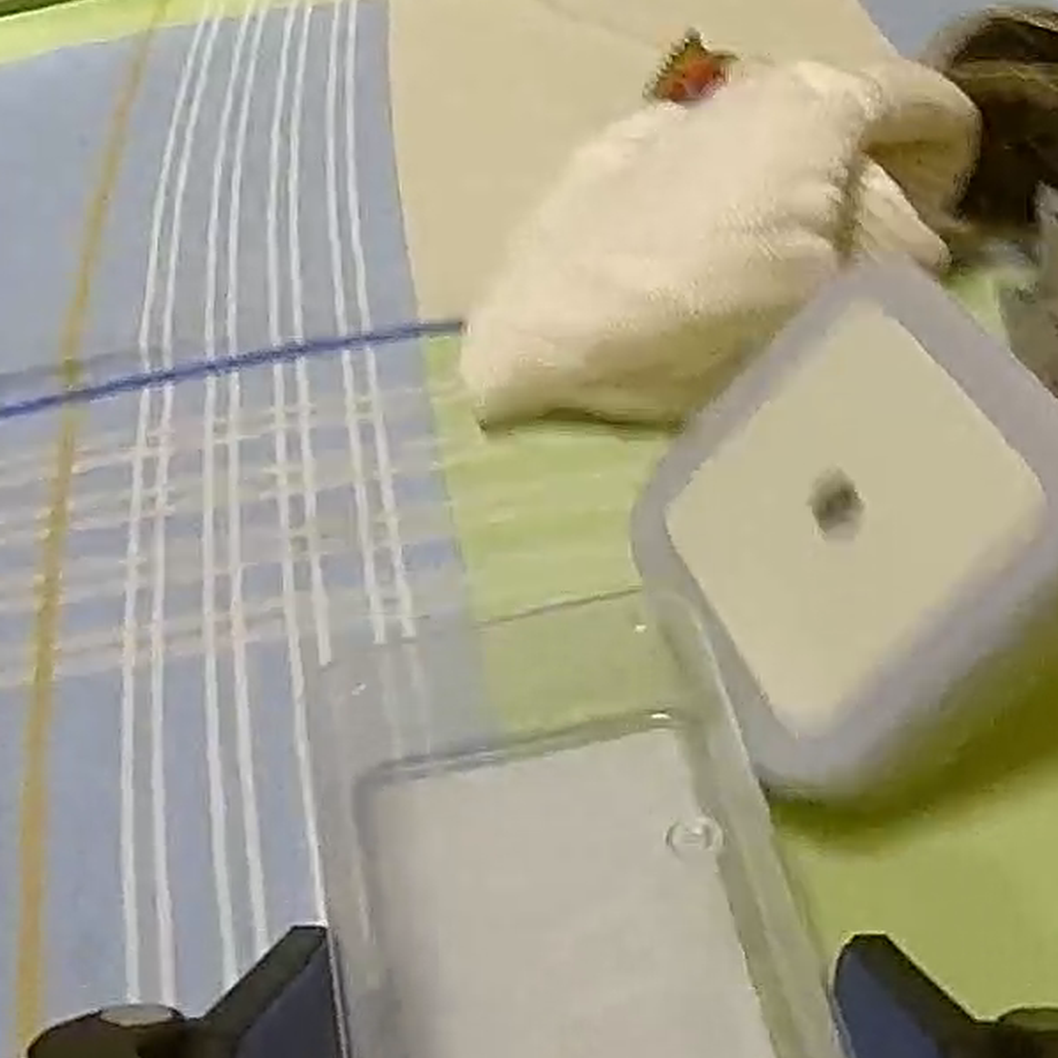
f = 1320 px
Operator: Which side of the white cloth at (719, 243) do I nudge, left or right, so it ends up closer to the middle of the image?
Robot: Right.
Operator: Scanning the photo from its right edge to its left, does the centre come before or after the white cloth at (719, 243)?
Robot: After.
